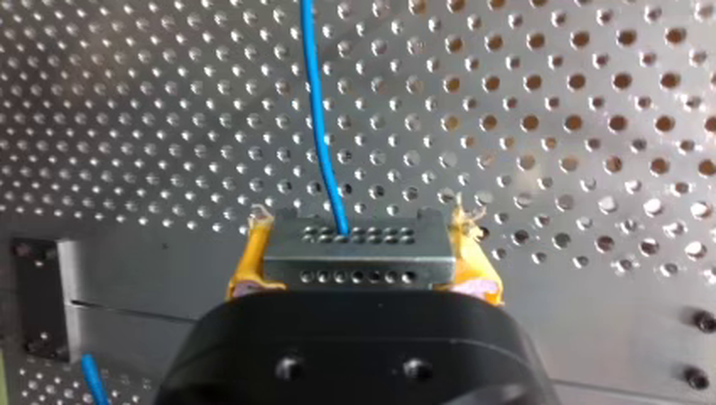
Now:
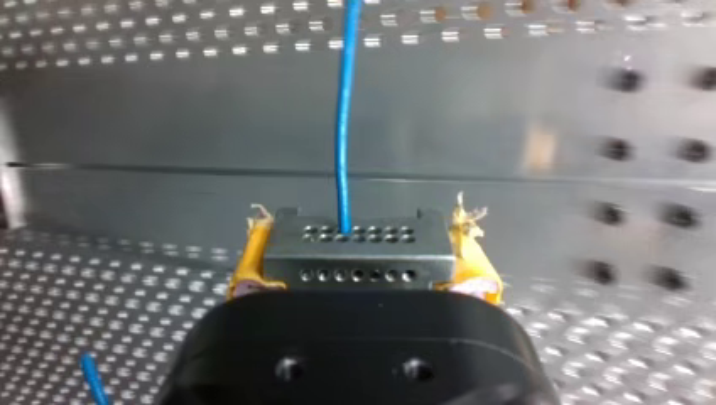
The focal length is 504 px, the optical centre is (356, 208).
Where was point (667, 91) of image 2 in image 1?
out of view
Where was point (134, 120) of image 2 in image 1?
[216, 282]
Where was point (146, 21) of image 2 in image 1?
[240, 197]
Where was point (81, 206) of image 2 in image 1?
[150, 352]
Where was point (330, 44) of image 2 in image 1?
hidden
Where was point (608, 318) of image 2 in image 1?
out of view
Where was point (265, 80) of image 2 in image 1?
hidden
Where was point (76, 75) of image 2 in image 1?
[161, 233]
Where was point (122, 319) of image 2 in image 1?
out of view
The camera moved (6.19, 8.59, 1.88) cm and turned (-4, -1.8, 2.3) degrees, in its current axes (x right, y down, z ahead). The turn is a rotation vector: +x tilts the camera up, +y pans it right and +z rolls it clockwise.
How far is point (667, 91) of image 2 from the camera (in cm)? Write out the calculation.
Match in image 1: out of view, so can't triangulate
Depth ≈ 21.9 cm
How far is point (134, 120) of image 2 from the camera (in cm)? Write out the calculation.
Match in image 1: (216, 282)
Lens distortion: small
Without the rotation = (216, 282) rotated by (4, 1.8, -2.3) degrees = (236, 251)
Disparity in y = 251 - 120 = 131 px
Pixels from centre = 251 - 208 = 43 px
Depth = (focal length * move down - pixels from centre * move ahead) / disparity = (504 * 8.59 - 43 * 1.88) / 131 = (4329.36 - 80.84) / 131 = 4248.52 / 131 = 32.4 cm
